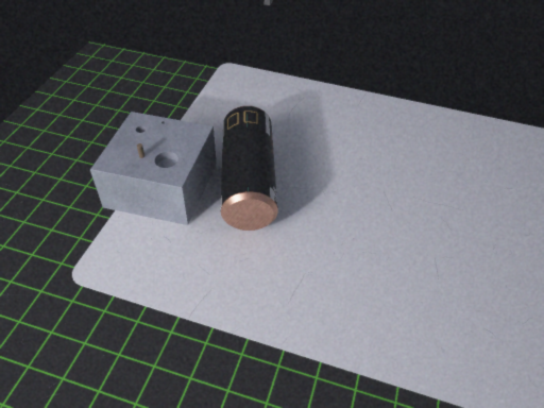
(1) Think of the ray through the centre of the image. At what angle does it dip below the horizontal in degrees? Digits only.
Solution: 48
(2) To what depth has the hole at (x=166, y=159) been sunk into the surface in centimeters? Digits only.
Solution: 1
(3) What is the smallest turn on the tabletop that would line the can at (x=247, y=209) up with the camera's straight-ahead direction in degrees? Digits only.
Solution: 4
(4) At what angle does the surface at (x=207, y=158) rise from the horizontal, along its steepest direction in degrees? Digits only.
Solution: 90
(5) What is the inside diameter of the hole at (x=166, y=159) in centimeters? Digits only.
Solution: 2
